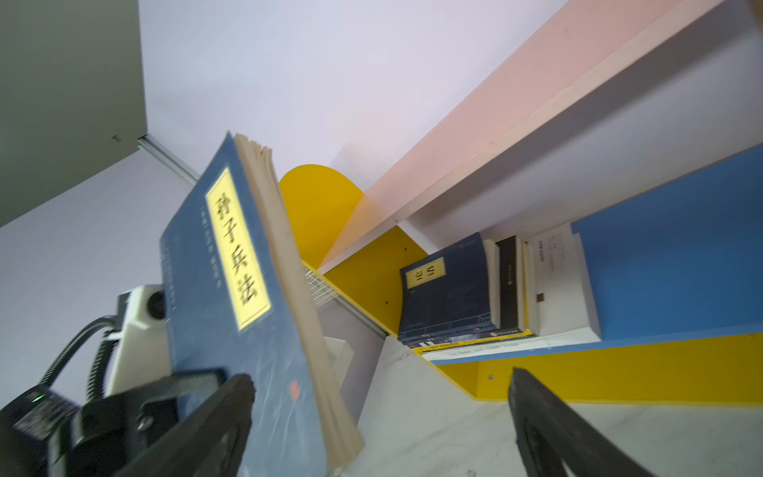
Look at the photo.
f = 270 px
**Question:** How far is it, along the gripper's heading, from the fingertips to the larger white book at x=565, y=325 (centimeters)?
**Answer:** About 17.3 centimeters.

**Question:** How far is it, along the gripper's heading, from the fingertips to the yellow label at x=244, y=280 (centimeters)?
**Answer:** About 6.7 centimeters.

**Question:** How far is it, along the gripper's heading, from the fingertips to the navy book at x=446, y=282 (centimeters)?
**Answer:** About 28.6 centimeters.

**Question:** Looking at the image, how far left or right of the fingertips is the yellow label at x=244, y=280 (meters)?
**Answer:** Left 0.076 meters.

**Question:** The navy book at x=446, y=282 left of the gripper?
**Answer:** No.

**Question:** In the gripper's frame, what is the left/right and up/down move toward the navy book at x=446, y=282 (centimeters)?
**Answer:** Right 11.4 centimeters; down 17.5 centimeters.

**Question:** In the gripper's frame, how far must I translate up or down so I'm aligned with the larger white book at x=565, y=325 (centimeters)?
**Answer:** Down 15.0 centimeters.

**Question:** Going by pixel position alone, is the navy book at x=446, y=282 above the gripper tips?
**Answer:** Yes.

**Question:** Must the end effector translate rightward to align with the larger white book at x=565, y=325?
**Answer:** Yes.

